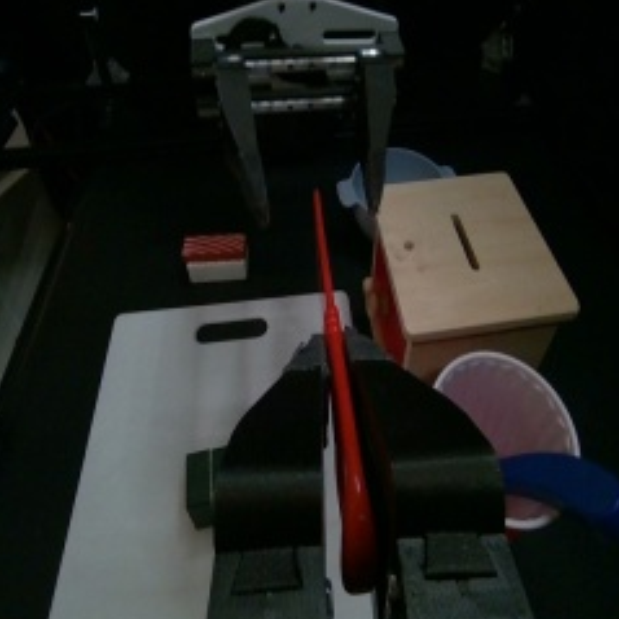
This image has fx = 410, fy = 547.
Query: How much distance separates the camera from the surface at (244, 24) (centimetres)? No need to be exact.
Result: Roughly 23 cm
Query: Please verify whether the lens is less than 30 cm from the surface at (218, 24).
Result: Yes
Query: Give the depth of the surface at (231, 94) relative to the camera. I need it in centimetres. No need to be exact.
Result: Roughly 22 cm
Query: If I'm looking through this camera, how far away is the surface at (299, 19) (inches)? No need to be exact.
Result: Roughly 9 in
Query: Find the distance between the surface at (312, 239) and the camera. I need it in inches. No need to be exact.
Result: Roughly 21 in
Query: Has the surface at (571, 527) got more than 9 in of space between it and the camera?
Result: Yes
